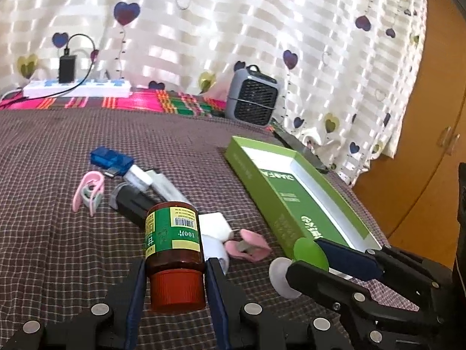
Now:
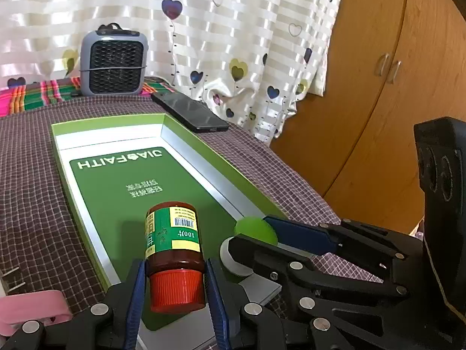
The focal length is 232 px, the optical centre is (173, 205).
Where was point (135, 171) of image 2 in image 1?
[281, 185]
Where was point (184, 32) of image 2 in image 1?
[296, 83]
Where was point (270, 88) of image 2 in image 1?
[352, 143]
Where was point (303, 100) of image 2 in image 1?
[377, 159]
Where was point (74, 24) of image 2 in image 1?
[215, 52]
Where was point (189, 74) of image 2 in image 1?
[293, 119]
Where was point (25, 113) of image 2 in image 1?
[181, 116]
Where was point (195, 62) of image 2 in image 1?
[300, 110]
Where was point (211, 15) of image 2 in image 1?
[319, 73]
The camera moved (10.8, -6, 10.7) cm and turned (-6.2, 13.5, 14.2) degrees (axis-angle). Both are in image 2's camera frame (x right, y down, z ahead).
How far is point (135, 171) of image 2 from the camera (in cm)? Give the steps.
In image 1: (281, 185)
Lens distortion: too large to triangulate
Depth ≈ 23.5 cm
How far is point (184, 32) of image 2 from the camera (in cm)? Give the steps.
In image 1: (296, 83)
Lens distortion: too large to triangulate
Depth ≈ 49.2 cm
